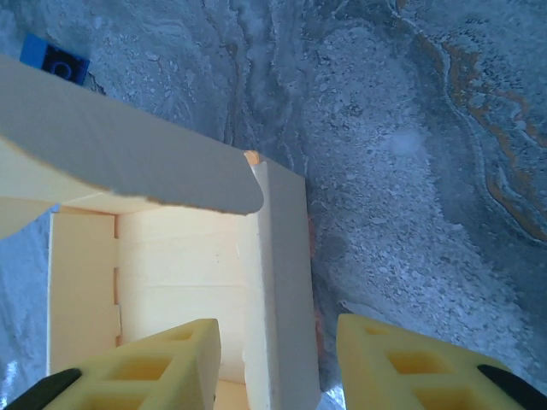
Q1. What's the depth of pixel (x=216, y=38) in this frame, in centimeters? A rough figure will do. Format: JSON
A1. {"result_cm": 20}

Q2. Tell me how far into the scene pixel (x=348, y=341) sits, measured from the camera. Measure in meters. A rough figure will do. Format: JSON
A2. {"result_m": 0.08}

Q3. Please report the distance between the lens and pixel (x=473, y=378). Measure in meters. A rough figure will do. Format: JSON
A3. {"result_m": 0.06}

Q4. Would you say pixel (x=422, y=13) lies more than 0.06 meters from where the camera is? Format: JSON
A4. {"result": true}

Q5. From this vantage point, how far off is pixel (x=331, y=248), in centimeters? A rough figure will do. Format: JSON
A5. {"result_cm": 15}

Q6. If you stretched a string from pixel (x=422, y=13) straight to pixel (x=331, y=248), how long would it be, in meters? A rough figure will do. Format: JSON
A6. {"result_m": 0.11}

